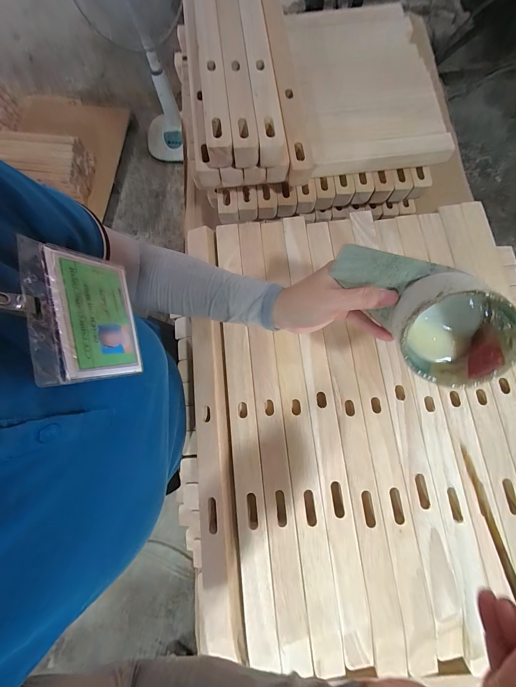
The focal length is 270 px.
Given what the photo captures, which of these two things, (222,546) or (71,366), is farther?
(222,546)

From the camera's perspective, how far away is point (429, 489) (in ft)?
1.117

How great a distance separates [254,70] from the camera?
34.2 cm

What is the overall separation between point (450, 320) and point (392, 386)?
0.466 ft

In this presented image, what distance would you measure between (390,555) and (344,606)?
2.83 inches

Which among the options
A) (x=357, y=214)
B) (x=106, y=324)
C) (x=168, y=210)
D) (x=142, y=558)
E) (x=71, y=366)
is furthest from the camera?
(x=168, y=210)

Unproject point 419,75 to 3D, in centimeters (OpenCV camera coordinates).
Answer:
(29.0, -48.3, 43.7)

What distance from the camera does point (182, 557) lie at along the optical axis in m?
1.221

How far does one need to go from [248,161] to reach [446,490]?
0.490 m

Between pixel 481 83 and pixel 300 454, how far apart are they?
2.209 m

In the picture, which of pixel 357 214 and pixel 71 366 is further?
pixel 357 214

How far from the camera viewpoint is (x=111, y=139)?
1.443 m

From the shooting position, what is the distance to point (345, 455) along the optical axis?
1.150 ft

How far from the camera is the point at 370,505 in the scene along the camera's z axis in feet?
1.119

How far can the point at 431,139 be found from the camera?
402mm

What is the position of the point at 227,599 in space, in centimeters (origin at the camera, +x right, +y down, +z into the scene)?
(-3.3, 28.1, 33.4)

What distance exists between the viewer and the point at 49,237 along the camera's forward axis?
7.61 inches

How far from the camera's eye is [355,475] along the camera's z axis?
34.6cm

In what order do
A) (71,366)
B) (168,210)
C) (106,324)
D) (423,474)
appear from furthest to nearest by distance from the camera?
(168,210) → (423,474) → (106,324) → (71,366)

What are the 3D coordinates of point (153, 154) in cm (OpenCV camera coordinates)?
(-59.4, -109.1, 148.9)

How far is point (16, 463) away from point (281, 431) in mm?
257

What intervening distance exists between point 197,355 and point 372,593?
334mm
